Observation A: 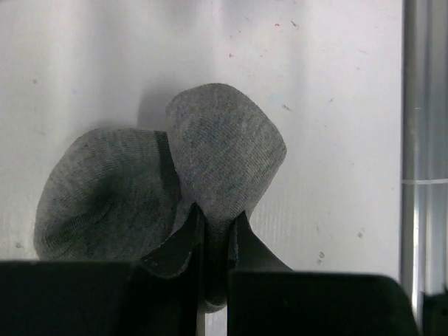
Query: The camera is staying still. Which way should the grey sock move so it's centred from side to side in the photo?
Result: right
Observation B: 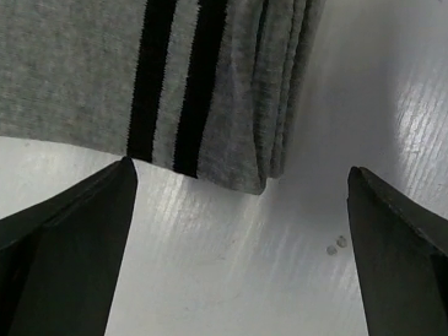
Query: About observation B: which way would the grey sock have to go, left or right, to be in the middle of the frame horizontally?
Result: right
